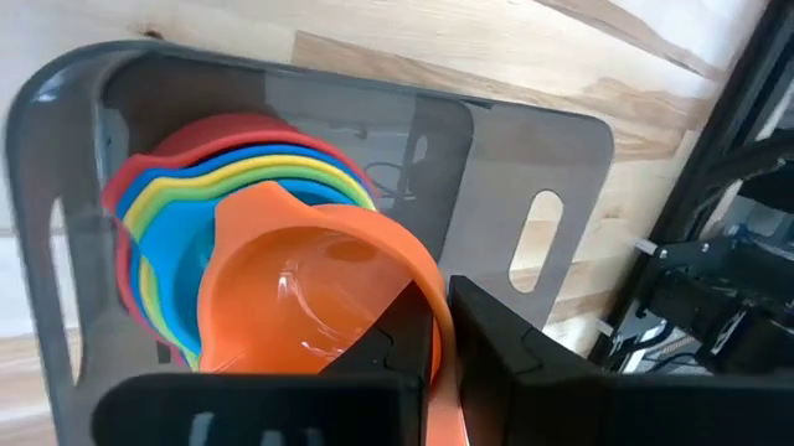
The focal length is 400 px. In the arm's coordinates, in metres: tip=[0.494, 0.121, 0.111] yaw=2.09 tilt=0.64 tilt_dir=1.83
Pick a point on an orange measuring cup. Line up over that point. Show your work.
Orange measuring cup: at (313, 266)
Spot straight below the gripper: (289, 169)
Gap right in the picture: about -0.027 m (as if seen from straight overhead; perspective puts the point's pixel right of the landing spot)
Gap up in the picture: about 0.006 m (as if seen from straight overhead; perspective puts the point's pixel below the landing spot)
Picture right, in the arm's axes = (cos(yaw), sin(yaw)) = (cos(2.09), sin(2.09)) = (-0.496, 0.868)
Picture up, in the arm's axes = (-sin(yaw), cos(yaw)) = (-0.868, -0.496)
Move = gap right * picture right + gap up * picture up = -0.027 * (-0.496, 0.868) + 0.006 * (-0.868, -0.496) = (0.008, -0.026) m
New position = tip + move = (0.494, 0.121) + (0.008, -0.026) = (0.502, 0.095) m
Distance to move = sqrt(0.008^2 + (-0.026)^2) = 0.027 m
Lined up already (within 0.02 m)? 0.027 >= 0.02, so no
